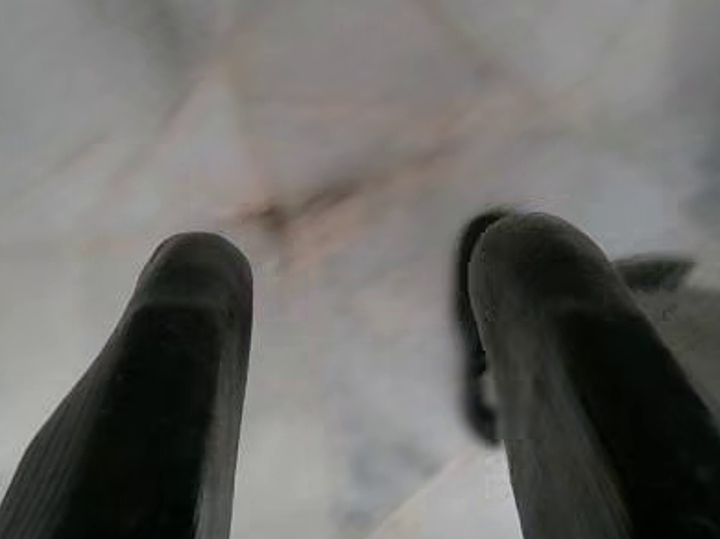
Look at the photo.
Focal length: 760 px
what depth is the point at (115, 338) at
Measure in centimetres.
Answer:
7.2 cm.
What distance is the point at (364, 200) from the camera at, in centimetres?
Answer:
62.6 cm.
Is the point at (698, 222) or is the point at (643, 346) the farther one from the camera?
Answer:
The point at (698, 222).
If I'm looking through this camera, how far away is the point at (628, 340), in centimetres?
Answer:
7.2 cm.
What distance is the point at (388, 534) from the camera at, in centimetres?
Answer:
66.2 cm.
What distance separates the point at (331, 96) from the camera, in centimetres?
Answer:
61.6 cm.
